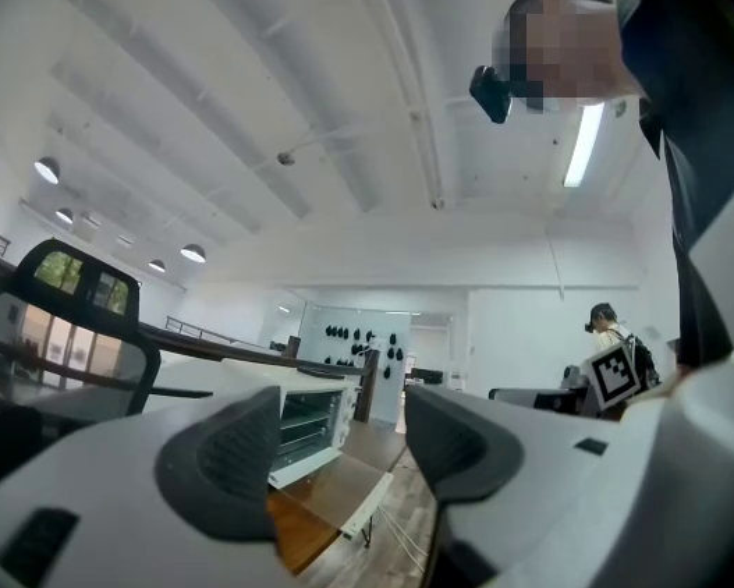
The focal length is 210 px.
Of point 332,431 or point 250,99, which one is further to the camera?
point 250,99

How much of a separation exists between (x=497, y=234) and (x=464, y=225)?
1.540 ft

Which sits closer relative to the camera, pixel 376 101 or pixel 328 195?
pixel 376 101

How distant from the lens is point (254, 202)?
3.510 meters

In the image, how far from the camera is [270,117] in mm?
2057

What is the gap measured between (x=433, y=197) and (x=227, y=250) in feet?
16.375

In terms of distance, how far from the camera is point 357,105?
6.251 ft

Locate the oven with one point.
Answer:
(307, 418)

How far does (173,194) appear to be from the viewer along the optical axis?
2.979 m

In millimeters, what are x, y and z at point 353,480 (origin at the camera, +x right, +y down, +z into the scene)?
(-27, 560, 514)

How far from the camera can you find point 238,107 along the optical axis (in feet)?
6.109

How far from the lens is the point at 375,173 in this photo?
284.7 cm

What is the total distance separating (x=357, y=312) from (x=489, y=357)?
128.13 inches

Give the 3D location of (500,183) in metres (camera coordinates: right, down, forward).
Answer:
(1.857, -1.476, 2.443)

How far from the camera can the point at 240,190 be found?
3.200 meters

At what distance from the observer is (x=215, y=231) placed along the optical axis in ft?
13.880

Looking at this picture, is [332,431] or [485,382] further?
[485,382]

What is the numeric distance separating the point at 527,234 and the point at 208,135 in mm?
4719
